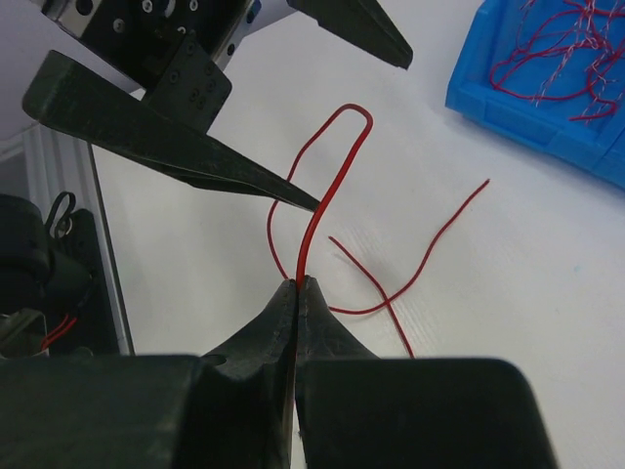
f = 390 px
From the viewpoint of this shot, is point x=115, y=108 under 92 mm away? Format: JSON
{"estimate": false}

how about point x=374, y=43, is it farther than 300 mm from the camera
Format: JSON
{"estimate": false}

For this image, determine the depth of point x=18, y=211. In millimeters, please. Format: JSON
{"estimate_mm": 331}

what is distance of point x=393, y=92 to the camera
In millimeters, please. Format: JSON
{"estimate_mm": 455}

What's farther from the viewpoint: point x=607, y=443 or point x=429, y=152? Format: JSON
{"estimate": "point x=429, y=152"}

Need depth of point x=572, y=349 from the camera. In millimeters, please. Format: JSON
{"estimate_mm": 319}

